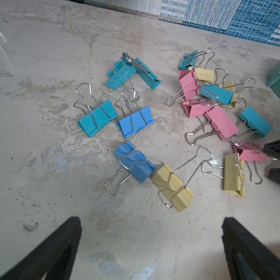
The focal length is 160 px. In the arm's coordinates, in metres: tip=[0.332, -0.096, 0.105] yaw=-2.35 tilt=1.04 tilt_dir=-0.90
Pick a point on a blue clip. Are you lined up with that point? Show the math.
Blue clip: at (134, 161)
Where the gripper would land if it went straight down: (136, 231)
Error right in the picture ≈ -0.009 m
Error up in the picture ≈ 0.067 m
Picture right, in the arm's axes = (cos(yaw), sin(yaw)) = (cos(-2.35), sin(-2.35)) = (-0.703, -0.711)
Picture up, in the arm's axes = (-sin(yaw), cos(yaw)) = (0.711, -0.703)
Move = error right * picture right + error up * picture up = -0.009 * (-0.703, -0.711) + 0.067 * (0.711, -0.703) = (0.054, -0.041) m
New position = tip + move = (0.332, -0.096) + (0.054, -0.041) = (0.386, -0.137) m
Length of the move = sqrt(0.054^2 + (-0.041)^2) = 0.068 m
Lined up (within 0.02 m)? 0.068 >= 0.02, so no
